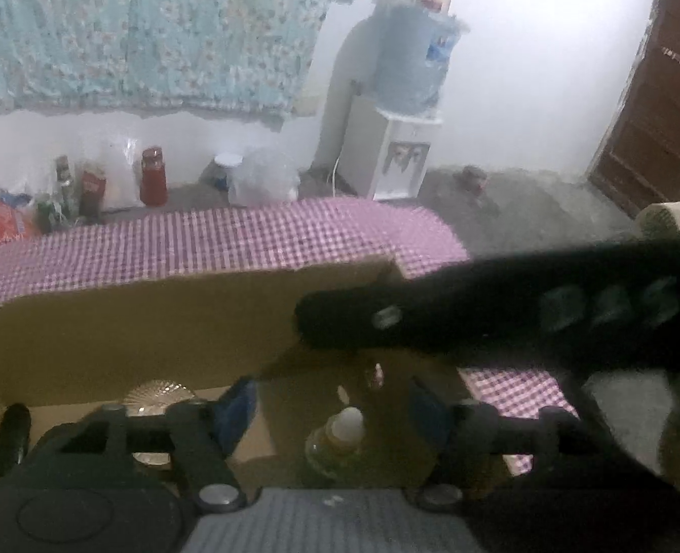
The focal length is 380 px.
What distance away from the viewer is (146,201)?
1214 millimetres

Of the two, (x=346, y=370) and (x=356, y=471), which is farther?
(x=346, y=370)

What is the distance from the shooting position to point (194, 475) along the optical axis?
0.065 m

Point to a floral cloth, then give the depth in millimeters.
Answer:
(135, 31), 865 millimeters

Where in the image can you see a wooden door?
[663, 102]

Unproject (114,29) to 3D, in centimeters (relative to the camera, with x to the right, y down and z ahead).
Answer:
(-68.2, -77.6, 82.4)

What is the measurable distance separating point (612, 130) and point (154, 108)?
9.658 ft

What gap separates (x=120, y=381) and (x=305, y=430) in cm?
14.0

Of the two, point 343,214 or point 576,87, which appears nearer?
point 343,214

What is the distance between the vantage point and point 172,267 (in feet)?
1.222

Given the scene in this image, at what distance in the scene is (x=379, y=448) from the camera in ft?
0.847

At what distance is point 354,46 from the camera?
1.239 metres

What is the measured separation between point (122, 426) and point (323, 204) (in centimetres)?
41.5

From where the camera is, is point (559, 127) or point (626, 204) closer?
point (559, 127)

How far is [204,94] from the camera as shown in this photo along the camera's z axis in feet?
3.722

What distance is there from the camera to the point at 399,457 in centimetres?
25.1

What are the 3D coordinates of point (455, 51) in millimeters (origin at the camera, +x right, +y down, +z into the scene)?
(499, -969, 1366)

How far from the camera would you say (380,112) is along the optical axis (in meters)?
1.280

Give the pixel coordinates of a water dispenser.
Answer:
(403,152)

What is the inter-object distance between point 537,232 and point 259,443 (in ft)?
5.800
